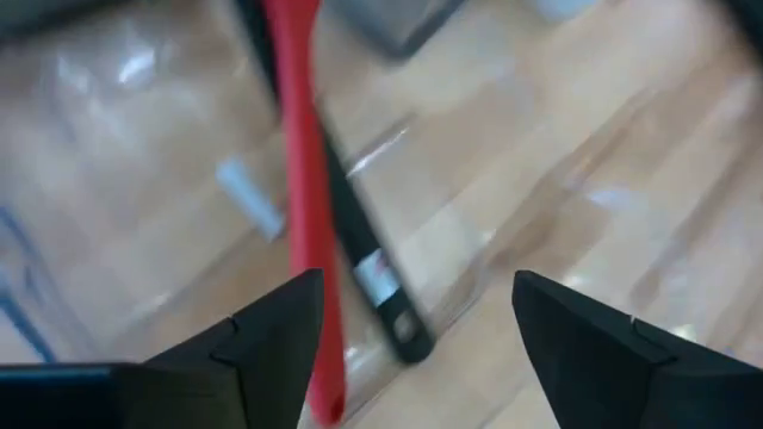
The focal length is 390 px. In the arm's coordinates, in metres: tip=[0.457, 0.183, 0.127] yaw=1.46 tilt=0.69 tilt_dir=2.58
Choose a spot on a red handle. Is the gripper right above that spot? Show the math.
Red handle: pixel (302, 190)
Spot straight below the gripper: (338, 302)
Error right in the image ≈ -0.027 m
Error up in the image ≈ 0.044 m
Image right, in the arm's axes = (cos(yaw), sin(yaw)) = (cos(1.46), sin(1.46)) = (0.111, 0.994)
Image up, in the arm's axes = (-sin(yaw), cos(yaw)) = (-0.994, 0.111)
Move = error right × image right + error up × image up = -0.027 × (0.111, 0.994) + 0.044 × (-0.994, 0.111) = (-0.047, -0.022) m
Target = tip + move = (0.457, 0.183) + (-0.047, -0.022) = (0.410, 0.161) m
Length of the move = √((-0.047)² + (-0.022)²) = 0.052 m
Lined up (within 0.02 m)? 0.052 ≥ 0.02, so no
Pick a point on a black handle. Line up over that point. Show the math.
Black handle: pixel (357, 257)
Spot straight below the gripper: (338, 302)
Error right in the image ≈ 0.003 m
Error up in the image ≈ 0.020 m
Image right, in the arm's axes = (cos(yaw), sin(yaw)) = (cos(1.46), sin(1.46)) = (0.111, 0.994)
Image up, in the arm's axes = (-sin(yaw), cos(yaw)) = (-0.994, 0.111)
Move = error right × image right + error up × image up = 0.003 × (0.111, 0.994) + 0.020 × (-0.994, 0.111) = (-0.020, 0.005) m
Target = tip + move = (0.457, 0.183) + (-0.020, 0.005) = (0.437, 0.188) m
Length of the move = √((-0.020)² + 0.005²) = 0.021 m
Already lined up (within 0.02 m)? 0.021 ≥ 0.02, so no
